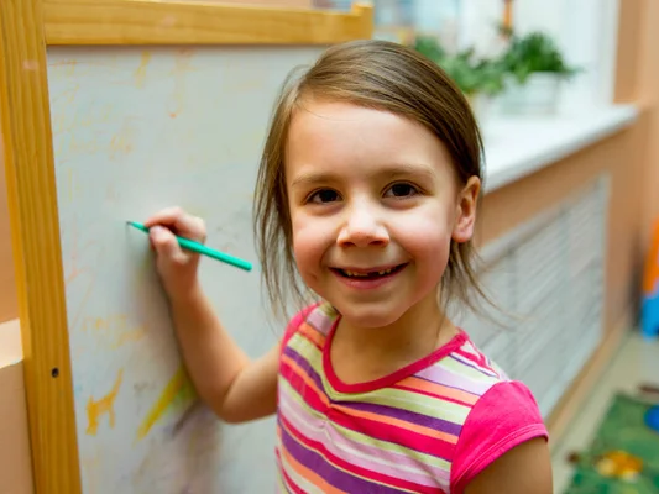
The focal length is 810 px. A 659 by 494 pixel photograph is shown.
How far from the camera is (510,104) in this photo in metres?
2.44

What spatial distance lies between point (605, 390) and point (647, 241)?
0.83 m

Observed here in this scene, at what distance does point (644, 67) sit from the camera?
2.85m

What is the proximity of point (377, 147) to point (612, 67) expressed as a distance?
7.15 ft

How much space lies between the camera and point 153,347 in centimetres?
83

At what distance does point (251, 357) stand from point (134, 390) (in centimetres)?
22

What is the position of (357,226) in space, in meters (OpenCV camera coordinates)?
(0.02, -0.02, 0.66)

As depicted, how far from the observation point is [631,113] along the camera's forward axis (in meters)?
2.60

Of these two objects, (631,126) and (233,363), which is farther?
(631,126)

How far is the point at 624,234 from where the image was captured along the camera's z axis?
108 inches

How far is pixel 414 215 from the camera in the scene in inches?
27.0

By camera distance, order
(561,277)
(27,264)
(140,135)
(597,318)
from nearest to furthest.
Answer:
(27,264)
(140,135)
(561,277)
(597,318)

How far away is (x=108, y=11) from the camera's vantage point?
0.71 m

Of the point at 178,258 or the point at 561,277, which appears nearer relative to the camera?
the point at 178,258

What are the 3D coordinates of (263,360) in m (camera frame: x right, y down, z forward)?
(-0.07, 0.13, 0.92)

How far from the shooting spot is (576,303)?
2202 mm

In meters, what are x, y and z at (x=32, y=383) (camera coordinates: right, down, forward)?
(-0.25, 0.11, 0.68)

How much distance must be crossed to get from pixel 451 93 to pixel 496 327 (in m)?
0.93

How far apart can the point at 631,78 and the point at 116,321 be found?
2.46 metres

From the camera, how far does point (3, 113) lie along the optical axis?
623mm

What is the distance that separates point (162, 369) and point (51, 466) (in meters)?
0.17

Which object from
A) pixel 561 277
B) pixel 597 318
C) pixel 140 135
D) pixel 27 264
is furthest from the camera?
pixel 597 318

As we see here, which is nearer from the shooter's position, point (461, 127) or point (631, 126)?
point (461, 127)
